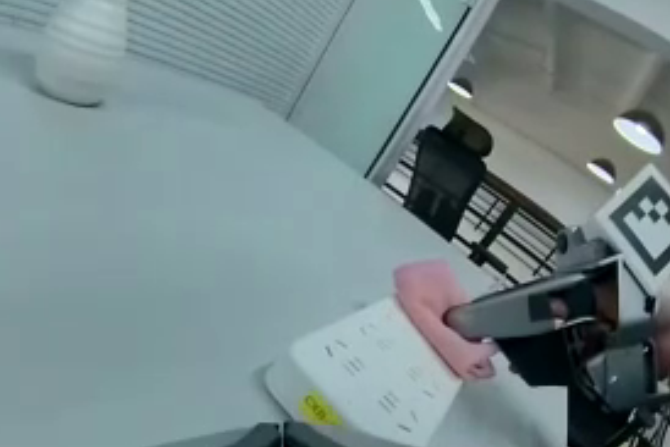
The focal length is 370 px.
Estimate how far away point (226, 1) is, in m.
0.889
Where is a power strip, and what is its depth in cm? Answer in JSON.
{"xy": [368, 372], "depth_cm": 19.2}
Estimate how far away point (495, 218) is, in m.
2.029
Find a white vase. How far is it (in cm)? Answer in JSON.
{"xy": [84, 35], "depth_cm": 33.8}
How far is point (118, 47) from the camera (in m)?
0.378
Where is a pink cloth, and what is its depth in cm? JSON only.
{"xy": [426, 287], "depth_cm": 28.1}
